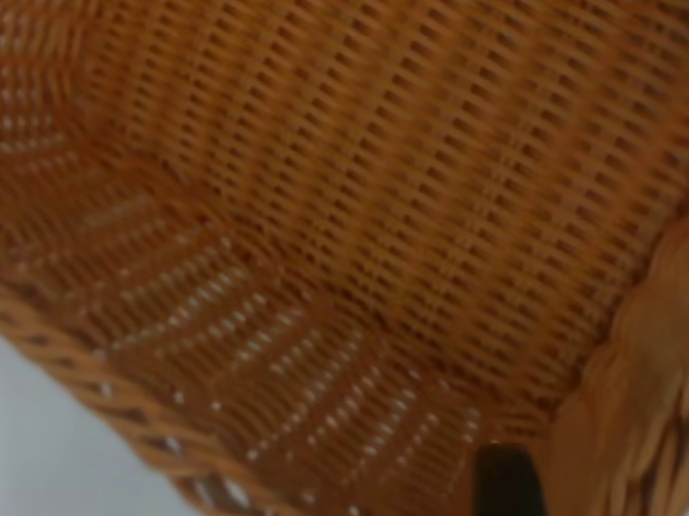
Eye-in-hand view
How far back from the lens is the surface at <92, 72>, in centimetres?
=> 30.9 centimetres
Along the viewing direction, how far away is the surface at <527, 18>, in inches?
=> 9.9 inches
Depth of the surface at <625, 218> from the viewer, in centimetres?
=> 24.1 centimetres
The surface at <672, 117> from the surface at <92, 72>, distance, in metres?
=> 0.195 metres
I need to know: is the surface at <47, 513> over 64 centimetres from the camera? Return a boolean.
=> false
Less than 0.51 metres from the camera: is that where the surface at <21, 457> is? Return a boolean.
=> true
